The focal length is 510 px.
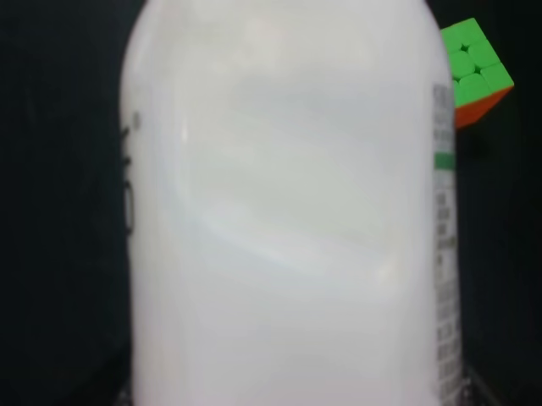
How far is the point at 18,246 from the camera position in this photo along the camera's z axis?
335 millimetres

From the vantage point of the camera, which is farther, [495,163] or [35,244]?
[495,163]

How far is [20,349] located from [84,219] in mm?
88

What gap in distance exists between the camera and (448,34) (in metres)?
0.346

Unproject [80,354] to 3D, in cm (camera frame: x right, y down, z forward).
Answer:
(-11.8, 9.3, 32.1)

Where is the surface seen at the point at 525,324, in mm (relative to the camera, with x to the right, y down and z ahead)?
(171, 82, 352)

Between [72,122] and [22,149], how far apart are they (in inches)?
1.47

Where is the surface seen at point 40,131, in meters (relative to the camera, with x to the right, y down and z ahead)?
(-0.160, -0.050, 0.358)

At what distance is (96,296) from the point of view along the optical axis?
33.1cm

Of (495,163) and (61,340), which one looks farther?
(495,163)

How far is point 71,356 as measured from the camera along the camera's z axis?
320 mm

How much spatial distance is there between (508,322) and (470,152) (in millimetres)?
123

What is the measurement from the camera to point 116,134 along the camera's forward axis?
36.3 centimetres

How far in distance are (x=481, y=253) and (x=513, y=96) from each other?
0.421 ft

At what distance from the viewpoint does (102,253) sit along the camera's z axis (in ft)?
1.110

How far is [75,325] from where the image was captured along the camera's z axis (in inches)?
12.79

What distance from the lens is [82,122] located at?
363mm

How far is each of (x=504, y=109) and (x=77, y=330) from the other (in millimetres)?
341

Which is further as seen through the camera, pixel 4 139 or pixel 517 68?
pixel 517 68

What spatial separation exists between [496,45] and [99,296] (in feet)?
1.147

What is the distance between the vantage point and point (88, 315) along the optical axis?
32.7 centimetres
